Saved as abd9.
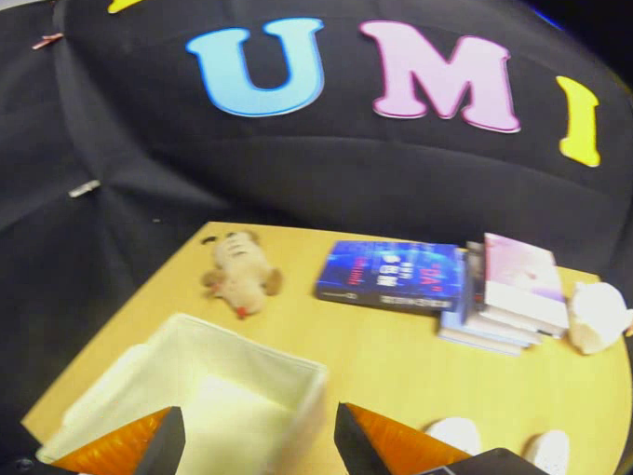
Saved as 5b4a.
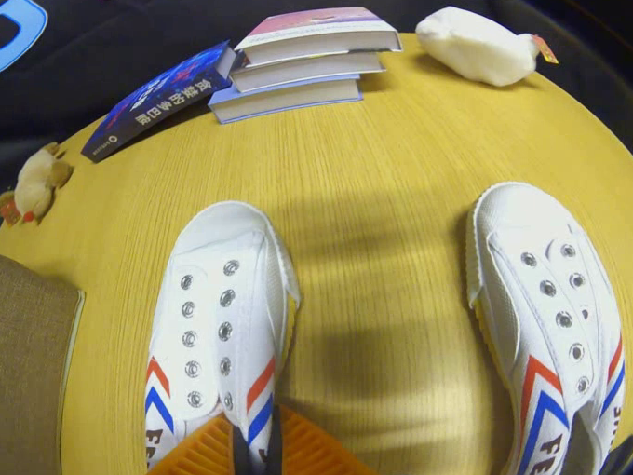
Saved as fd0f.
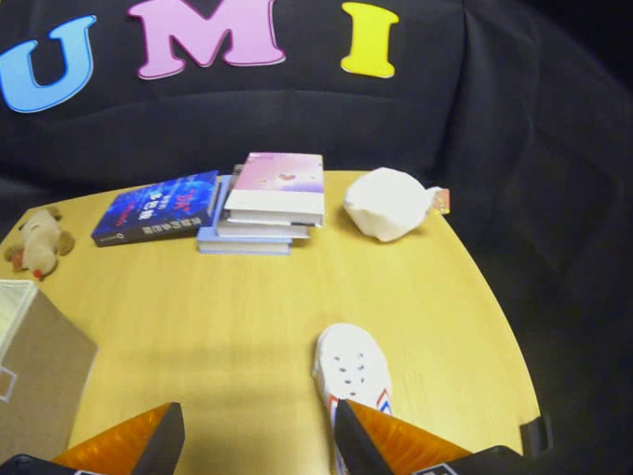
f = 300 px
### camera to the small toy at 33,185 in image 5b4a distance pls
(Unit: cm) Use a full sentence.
The estimated depth of the small toy at 33,185 in image 5b4a from the camera is 35.0 centimetres.

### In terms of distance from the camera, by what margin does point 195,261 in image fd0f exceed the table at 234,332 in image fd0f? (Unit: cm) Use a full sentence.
Along the optical axis, point 195,261 in image fd0f is offset behind the table at 234,332 in image fd0f by 12.0 centimetres.

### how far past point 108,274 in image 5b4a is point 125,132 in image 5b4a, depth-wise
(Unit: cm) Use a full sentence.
Behind point 108,274 in image 5b4a, at a greater camera distance, sits point 125,132 in image 5b4a, by 10.8 centimetres.

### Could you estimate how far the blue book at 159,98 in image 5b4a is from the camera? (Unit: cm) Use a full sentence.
The distance between the lens and the blue book at 159,98 in image 5b4a is 31.7 centimetres.

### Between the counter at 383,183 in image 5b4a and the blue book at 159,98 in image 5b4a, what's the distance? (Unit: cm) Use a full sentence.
The real-world distance between the counter at 383,183 in image 5b4a and the blue book at 159,98 in image 5b4a is approximately 30.2 centimetres.

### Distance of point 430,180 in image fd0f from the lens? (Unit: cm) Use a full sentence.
The camera is separated from point 430,180 in image fd0f by 105.2 centimetres.

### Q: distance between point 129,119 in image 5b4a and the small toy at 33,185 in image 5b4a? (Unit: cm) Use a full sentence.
distance from point 129,119 in image 5b4a to the small toy at 33,185 in image 5b4a is roughly 23.5 centimetres

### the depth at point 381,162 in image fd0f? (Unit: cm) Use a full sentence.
The scene depth at point 381,162 in image fd0f is 96.1 centimetres.

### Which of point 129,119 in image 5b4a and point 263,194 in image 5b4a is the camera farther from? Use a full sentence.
As for point 129,119 in image 5b4a and point 263,194 in image 5b4a, the farther away is point 129,119 in image 5b4a.

